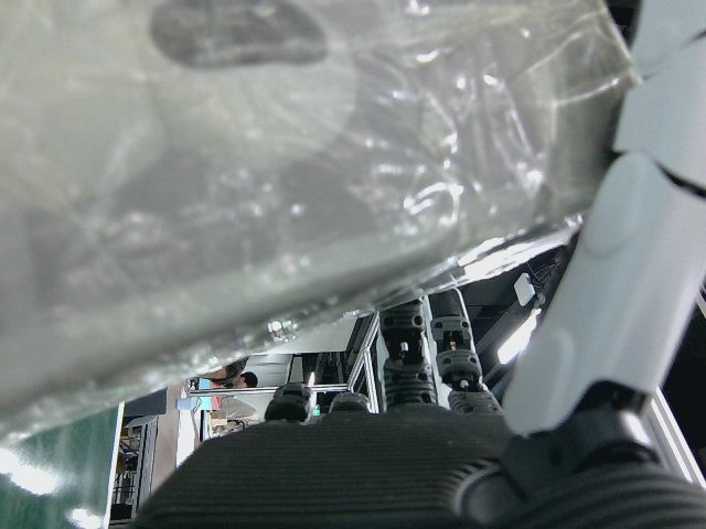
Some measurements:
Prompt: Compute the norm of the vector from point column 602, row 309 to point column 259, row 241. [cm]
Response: 6.5 centimeters

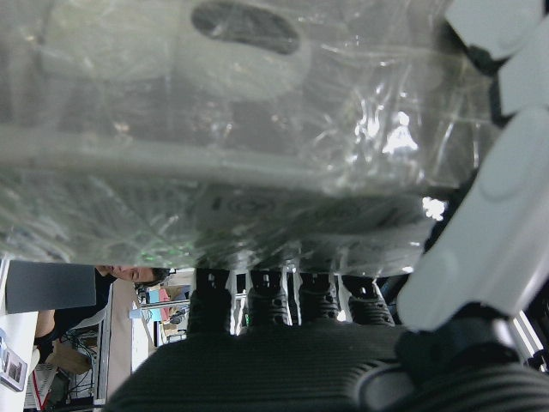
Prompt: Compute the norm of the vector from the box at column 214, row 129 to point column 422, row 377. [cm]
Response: 7.4 centimeters

